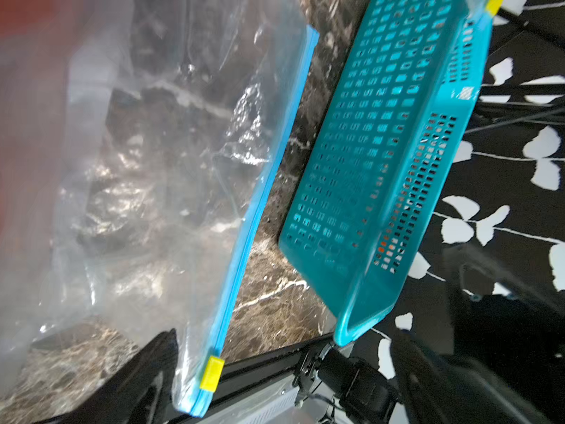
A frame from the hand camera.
Operator: Of the two, point <461, 90> and point <216, 364>, which is closest to the camera?
Robot: point <216, 364>
Operator: What's the distance to point <497, 77> from the camera position (centimeters)? A rough figure will do. Leave out the unit.
Robot: 63
Operator: If I'm looking through this camera, how far away is point <508, 19> (centimeters)? A rough figure will do. Leave out the unit.
Robot: 44
Operator: camera-to-point <451, 312> minus camera-to-point <441, 401> (centimeters)? A rough figure will do. Leave out the unit.
Robot: 10
